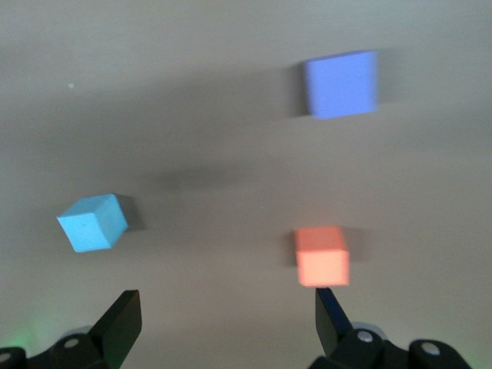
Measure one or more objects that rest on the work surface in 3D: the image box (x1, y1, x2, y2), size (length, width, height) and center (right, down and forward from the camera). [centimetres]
1. blue cube: [57, 194, 128, 252]; [6.5, 5.9, 6.5]; [-22.7, 5.4, 45.2] cm

